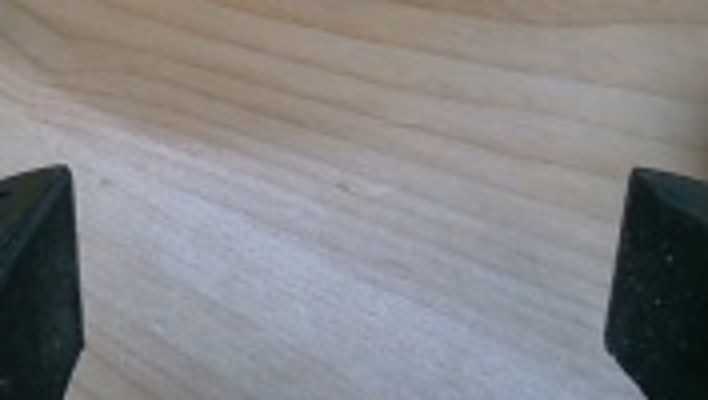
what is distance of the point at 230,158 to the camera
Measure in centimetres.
Close to 14.9 cm.
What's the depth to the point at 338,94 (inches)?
Maybe 6.2 in.
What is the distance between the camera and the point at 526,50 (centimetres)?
16.3 cm or so.
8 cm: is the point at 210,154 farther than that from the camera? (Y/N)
Y.
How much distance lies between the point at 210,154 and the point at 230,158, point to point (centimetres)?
roughly 0.4 cm
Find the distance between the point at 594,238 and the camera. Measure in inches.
About 5.6 in from the camera.
